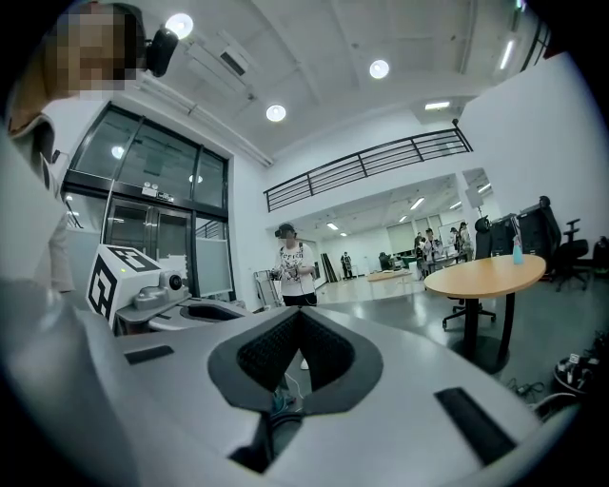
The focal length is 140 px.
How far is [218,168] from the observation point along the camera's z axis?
3.600 metres

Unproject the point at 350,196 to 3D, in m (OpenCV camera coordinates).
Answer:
(1.218, -1.017, 3.362)

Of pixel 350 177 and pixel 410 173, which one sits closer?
pixel 410 173

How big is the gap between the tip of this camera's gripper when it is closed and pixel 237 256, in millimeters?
3508

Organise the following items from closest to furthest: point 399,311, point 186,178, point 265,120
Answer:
point 399,311 < point 186,178 < point 265,120

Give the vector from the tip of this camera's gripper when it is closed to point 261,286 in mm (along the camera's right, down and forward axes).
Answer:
(-1011, 1202, 3400)

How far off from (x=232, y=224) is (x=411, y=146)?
5033 millimetres

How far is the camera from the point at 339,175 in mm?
3654

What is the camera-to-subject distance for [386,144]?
3.069 m

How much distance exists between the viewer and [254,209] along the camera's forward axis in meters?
4.125

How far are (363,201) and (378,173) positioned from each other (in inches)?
30.41

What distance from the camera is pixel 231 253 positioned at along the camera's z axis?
3345 millimetres

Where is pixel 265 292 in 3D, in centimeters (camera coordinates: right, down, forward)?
(-91.8, 143.6, 358.3)

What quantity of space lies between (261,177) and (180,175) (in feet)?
8.609

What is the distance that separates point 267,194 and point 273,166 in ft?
3.414

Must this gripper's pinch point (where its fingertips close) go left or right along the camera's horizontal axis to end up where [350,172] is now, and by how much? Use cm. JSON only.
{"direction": "right", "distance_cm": 132.0}

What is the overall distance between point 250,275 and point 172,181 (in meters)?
2.851

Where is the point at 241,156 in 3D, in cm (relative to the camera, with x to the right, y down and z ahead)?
(-187.1, -254.9, 398.0)

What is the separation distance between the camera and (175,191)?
242.8 cm

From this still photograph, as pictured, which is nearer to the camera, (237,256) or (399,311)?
(399,311)

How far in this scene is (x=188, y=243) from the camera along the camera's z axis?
8.160 feet

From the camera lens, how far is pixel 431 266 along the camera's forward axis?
2525mm

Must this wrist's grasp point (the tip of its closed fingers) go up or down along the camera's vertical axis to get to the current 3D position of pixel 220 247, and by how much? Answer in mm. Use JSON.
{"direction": "down", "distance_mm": 188}

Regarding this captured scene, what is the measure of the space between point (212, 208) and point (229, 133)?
2144 mm

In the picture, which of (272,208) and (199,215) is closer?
(199,215)

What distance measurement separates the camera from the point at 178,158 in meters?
2.513

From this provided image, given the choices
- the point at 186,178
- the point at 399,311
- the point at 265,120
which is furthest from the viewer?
the point at 265,120
